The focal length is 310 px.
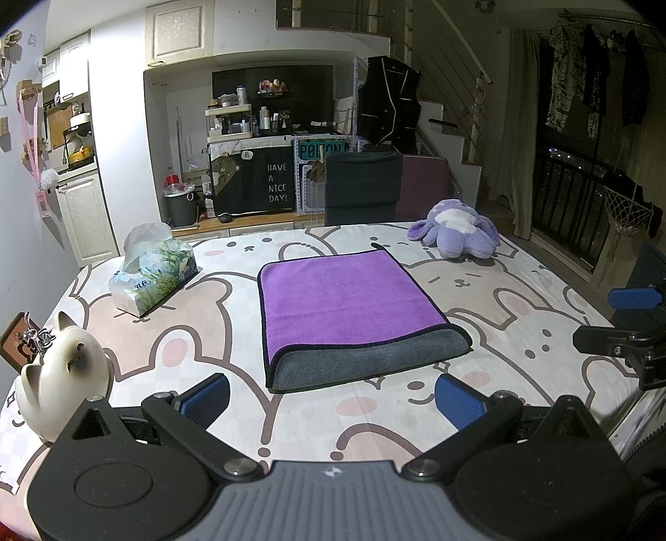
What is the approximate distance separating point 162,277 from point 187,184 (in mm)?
1945

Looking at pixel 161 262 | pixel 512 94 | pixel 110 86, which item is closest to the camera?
pixel 161 262

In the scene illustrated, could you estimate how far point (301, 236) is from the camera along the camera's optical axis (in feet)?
2.48

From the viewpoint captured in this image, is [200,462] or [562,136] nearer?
[200,462]

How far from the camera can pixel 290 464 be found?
0.06 m

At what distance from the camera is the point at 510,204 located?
2738mm

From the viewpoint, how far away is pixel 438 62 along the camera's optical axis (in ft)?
5.67

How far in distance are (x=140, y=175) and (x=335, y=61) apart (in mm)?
1691

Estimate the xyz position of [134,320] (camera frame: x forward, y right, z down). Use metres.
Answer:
(0.484, -0.358, 0.030)

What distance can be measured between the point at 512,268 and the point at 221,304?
64.8 cm

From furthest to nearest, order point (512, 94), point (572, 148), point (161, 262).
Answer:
1. point (512, 94)
2. point (572, 148)
3. point (161, 262)

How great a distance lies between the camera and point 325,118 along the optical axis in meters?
2.22

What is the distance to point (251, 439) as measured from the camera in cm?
32.2

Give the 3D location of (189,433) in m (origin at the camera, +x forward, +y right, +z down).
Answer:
(0.073, -0.039, 0.035)

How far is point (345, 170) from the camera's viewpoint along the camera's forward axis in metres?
1.30

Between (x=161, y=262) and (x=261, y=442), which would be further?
(x=161, y=262)

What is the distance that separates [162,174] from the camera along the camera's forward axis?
6.409 feet

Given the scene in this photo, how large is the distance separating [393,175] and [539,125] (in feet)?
7.36

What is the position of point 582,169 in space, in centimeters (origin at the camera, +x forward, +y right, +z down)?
(191.9, 226.5, -120.9)

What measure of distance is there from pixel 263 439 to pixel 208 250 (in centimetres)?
51.7

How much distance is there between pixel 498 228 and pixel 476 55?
1.72 meters

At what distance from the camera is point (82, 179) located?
1.61m

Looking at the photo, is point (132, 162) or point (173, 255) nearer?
point (173, 255)
